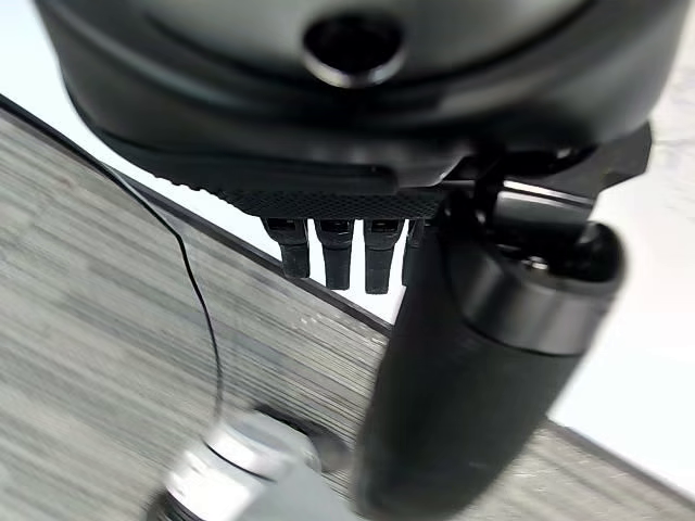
**Distance of the surface at (x=622, y=483) relative to the surface at (x=234, y=291), in metres? Round it.**
0.76

**How far into the scene is the surface at (x=234, y=291), counting from the camera, in metres? Round it.**
0.53

**Depth of the surface at (x=324, y=435) from the viewer, in metres? Round it.**
0.52

**Is the surface at (x=497, y=352) at less than 0.14 metres from the camera?**
Yes.

